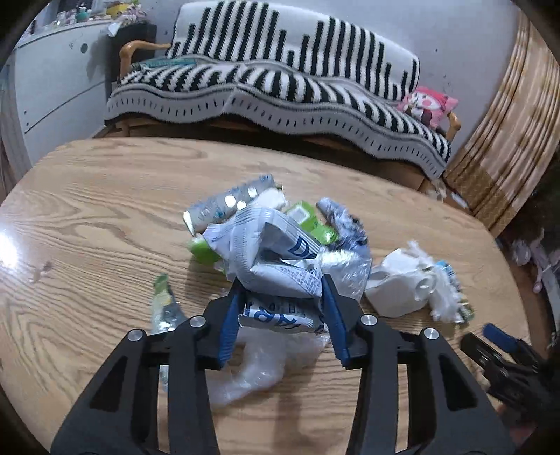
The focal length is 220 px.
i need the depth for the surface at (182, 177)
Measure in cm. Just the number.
26.2

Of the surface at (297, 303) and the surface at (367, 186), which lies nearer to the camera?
surface at (297, 303)

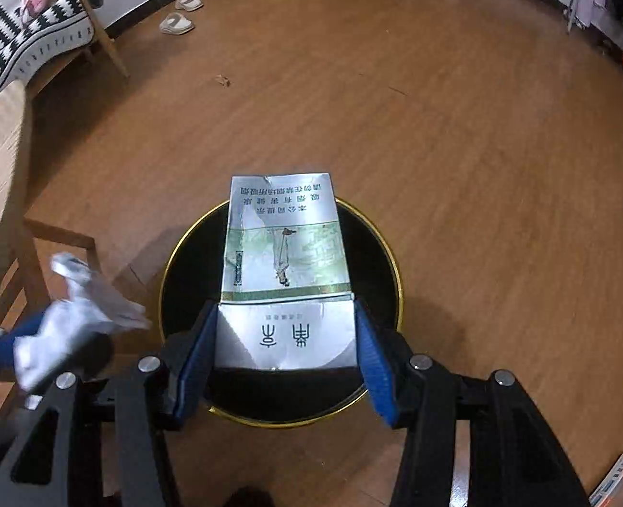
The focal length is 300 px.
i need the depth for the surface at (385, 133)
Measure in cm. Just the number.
64.9

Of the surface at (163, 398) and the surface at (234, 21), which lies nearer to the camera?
surface at (163, 398)

